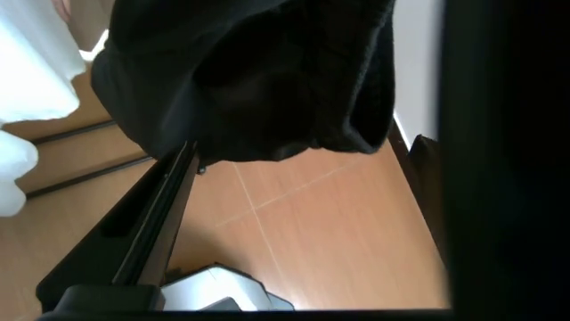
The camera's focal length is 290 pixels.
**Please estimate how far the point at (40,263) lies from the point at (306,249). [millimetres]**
923 millimetres

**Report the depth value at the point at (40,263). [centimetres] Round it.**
89 centimetres

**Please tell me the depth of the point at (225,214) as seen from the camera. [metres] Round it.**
1.14 metres

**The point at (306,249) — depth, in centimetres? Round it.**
124 centimetres

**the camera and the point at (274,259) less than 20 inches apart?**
No

